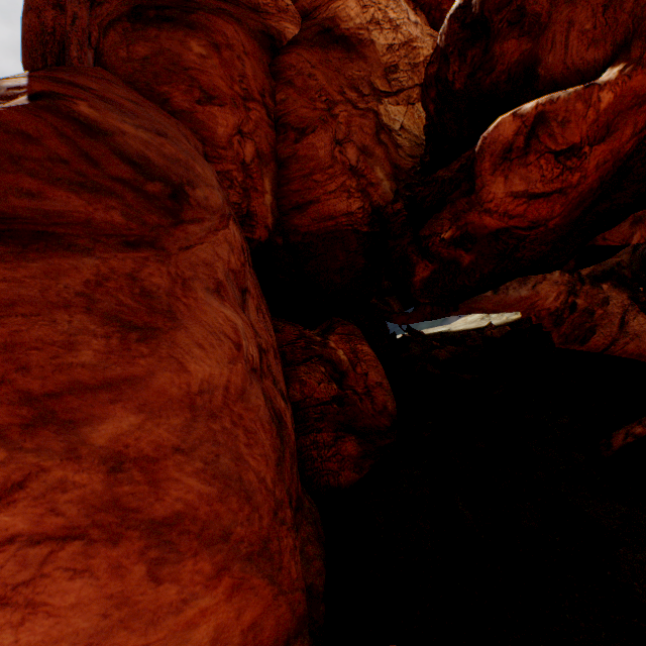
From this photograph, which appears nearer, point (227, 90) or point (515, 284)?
point (227, 90)

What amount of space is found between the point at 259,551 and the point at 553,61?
49.1 ft

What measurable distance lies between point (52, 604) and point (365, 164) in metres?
18.0

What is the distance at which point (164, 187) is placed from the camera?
368 inches

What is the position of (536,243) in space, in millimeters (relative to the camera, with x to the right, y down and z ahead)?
(7885, -2927, 11930)

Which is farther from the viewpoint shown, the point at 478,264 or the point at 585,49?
the point at 478,264

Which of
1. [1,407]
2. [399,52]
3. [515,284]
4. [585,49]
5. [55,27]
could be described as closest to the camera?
[1,407]

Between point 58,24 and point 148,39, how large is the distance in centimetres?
1242

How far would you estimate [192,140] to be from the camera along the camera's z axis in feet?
41.7

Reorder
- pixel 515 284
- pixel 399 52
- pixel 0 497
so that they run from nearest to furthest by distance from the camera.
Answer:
pixel 0 497
pixel 515 284
pixel 399 52

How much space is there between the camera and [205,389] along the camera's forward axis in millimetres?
7512

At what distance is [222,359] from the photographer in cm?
809

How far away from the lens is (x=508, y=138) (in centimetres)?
938

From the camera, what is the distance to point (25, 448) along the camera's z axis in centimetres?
554

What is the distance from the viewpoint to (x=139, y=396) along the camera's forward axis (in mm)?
6480

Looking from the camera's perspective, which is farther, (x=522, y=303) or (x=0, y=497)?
(x=522, y=303)

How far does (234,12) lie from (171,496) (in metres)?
19.2

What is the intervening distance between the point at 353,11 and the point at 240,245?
14.2 m

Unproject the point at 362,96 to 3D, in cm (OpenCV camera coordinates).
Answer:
(201, -1143, 1630)

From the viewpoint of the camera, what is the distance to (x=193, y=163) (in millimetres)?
10766

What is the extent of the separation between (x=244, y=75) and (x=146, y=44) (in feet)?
12.7

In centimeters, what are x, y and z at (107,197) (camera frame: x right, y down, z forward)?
(-548, -319, 821)

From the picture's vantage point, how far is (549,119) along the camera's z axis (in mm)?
8891
